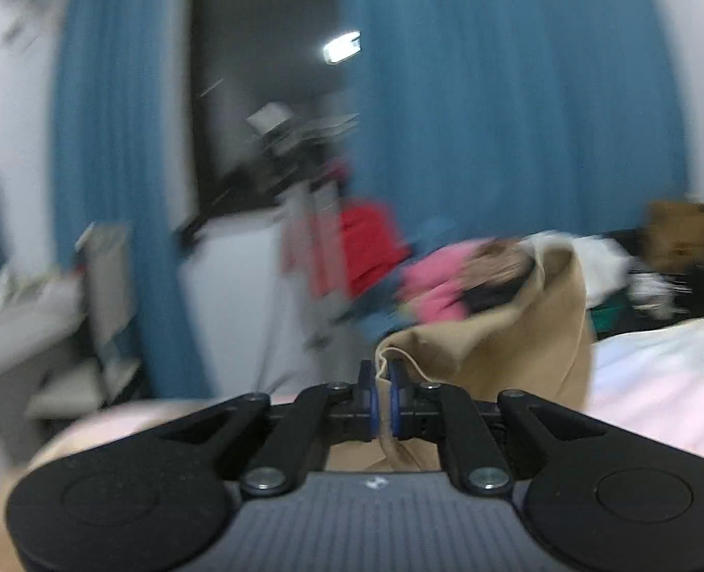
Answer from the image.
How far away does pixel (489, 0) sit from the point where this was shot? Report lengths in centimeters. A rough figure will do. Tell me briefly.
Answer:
Maybe 111cm.
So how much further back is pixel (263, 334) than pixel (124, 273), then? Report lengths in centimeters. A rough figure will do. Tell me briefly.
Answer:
Roughly 35cm.
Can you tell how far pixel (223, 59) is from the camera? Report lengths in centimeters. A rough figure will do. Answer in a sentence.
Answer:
It's about 144cm away.
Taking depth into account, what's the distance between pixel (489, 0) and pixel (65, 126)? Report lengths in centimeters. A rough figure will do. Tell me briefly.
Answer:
Roughly 191cm in a straight line.
